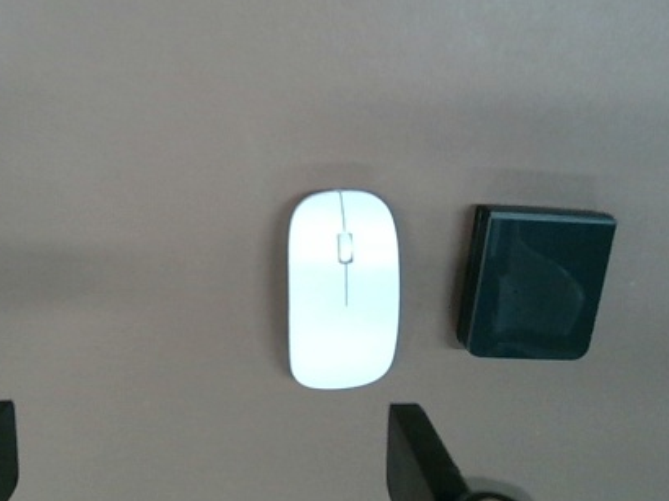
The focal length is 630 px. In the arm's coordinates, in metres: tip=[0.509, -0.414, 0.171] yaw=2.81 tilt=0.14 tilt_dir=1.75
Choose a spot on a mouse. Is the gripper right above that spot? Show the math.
Mouse: pixel (343, 248)
Where the gripper would land: (198, 248)
Offset right in the image ~ 0.073 m
Offset up in the image ~ 0.004 m
Image right, in the arm's axes = (cos(yaw), sin(yaw)) = (cos(2.81), sin(2.81)) = (-0.946, 0.326)
Image up, in the arm's axes = (-sin(yaw), cos(yaw)) = (-0.326, -0.946)
Move = offset right * image right + offset up * image up = 0.073 * (-0.946, 0.326) + 0.004 * (-0.326, -0.946) = (-0.070, 0.020) m
Goal = tip + move = (0.509, -0.414) + (-0.070, 0.020) = (0.439, -0.394) m
Distance to move = sqrt((-0.070)**2 + 0.020**2) = 0.073 m
Lined up (within 0.02 m)? 0.073 >= 0.02, so no
